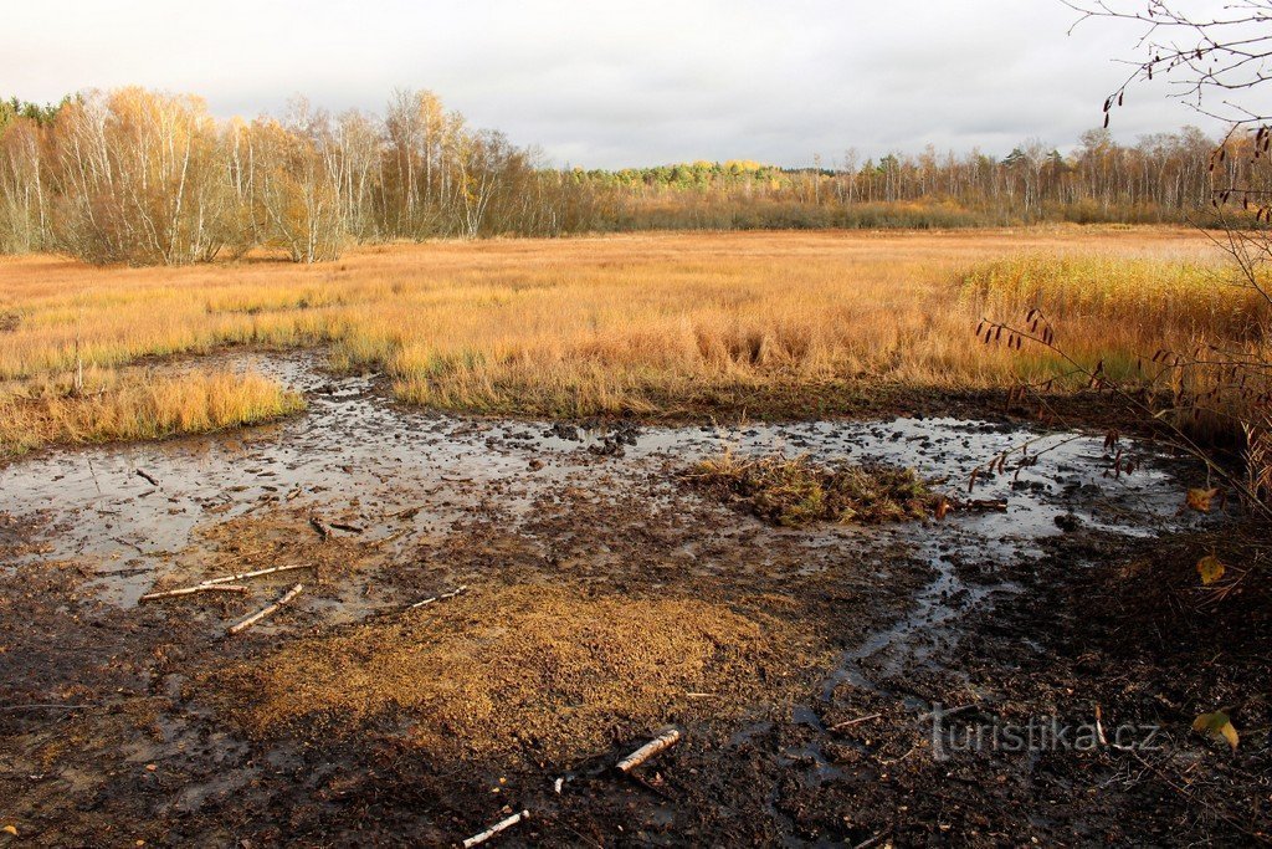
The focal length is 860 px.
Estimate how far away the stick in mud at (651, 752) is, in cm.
399.2
